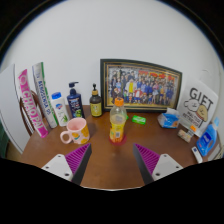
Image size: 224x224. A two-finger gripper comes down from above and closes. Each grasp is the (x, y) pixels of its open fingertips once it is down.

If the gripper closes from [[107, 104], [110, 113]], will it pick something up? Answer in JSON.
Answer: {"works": false, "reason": "misses"}

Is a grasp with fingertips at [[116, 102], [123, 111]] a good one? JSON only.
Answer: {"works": true}

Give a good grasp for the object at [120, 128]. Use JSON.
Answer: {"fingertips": [[108, 107], [129, 108]]}

